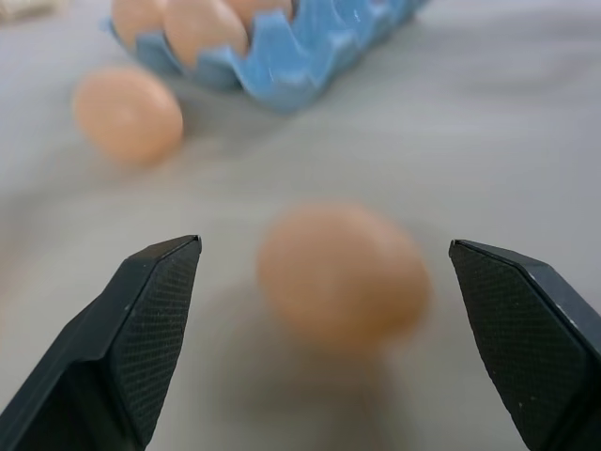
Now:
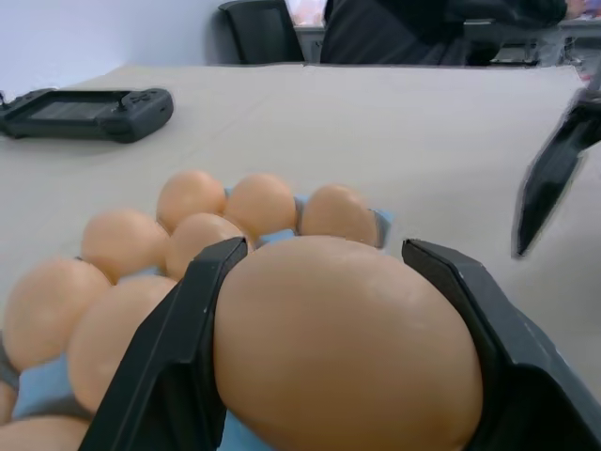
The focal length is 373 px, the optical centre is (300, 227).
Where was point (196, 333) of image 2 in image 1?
on the gripper
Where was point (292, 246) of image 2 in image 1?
moved
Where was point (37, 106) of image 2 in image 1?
out of view
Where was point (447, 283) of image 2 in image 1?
on the gripper
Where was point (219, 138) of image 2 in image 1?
out of view
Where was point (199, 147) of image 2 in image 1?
out of view
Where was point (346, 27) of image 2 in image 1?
out of view
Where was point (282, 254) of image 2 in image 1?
moved
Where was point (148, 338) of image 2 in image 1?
on the gripper
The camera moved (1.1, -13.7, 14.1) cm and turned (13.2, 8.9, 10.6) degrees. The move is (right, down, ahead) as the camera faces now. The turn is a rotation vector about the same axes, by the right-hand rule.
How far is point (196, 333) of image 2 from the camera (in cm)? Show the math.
In image 1: it moves with the camera, so can't triangulate
Estimated depth ≈ 6.1 cm
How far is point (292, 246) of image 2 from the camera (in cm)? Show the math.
In image 1: it moved, so can't triangulate
Estimated depth ≈ 7.6 cm
